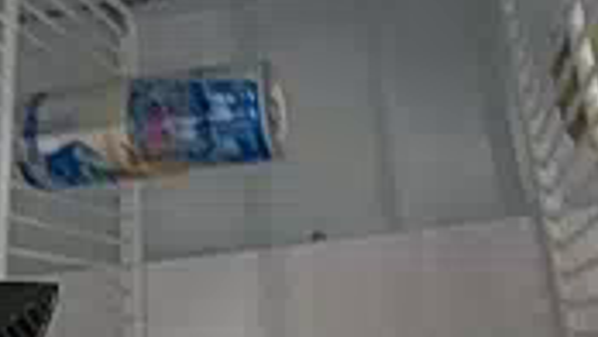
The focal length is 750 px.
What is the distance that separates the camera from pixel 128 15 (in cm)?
55.6

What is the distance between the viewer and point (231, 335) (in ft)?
1.664

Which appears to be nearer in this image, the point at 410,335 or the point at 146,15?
the point at 410,335

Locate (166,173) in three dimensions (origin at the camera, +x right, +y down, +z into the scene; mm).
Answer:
(-66, 2, 381)

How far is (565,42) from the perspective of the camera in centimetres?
34.7

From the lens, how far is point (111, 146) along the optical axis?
37.2 centimetres

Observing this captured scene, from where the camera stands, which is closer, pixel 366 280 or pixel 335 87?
pixel 366 280

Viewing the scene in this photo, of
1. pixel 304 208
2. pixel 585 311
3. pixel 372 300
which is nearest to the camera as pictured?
pixel 585 311

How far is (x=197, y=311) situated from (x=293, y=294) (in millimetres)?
66

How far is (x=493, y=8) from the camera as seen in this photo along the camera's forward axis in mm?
532

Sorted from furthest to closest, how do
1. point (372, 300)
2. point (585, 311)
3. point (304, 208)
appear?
point (304, 208) > point (372, 300) > point (585, 311)

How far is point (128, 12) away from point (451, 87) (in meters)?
0.247

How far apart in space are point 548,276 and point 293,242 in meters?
0.171

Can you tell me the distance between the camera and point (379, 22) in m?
0.549

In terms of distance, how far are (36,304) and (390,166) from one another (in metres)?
0.388

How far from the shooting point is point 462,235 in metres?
0.490

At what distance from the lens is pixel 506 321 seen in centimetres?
47.4

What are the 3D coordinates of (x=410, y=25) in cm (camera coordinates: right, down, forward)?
(8.3, -10.6, 54.3)

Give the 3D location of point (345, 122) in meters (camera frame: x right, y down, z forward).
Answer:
(0.034, -0.034, 0.543)

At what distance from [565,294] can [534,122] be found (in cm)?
10.7

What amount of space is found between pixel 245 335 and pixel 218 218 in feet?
0.284

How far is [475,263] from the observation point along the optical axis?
485 mm

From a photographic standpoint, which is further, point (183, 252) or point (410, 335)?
point (183, 252)
